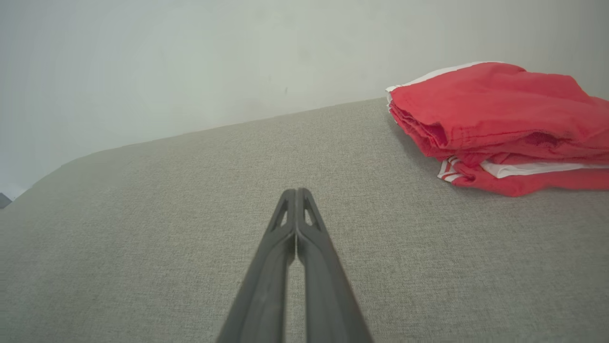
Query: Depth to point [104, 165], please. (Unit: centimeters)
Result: approx. 41.4 cm
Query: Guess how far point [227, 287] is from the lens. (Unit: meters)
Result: approx. 0.188 m
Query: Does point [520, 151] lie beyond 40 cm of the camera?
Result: no
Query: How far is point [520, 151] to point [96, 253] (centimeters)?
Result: approx. 41.6 cm
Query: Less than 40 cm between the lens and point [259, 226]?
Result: yes
